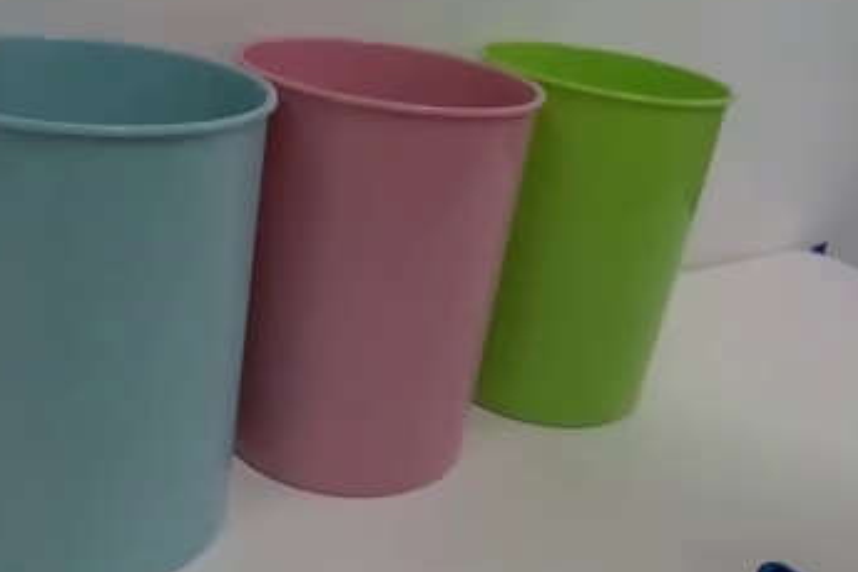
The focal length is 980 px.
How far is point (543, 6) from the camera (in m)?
0.68
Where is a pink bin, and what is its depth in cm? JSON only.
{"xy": [384, 217], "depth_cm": 46.7}
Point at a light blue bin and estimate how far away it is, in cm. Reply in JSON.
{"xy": [73, 274], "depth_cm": 37.1}
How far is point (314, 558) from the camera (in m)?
0.49
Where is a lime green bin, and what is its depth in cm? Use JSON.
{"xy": [613, 185], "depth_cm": 57.0}
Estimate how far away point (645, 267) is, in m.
0.60
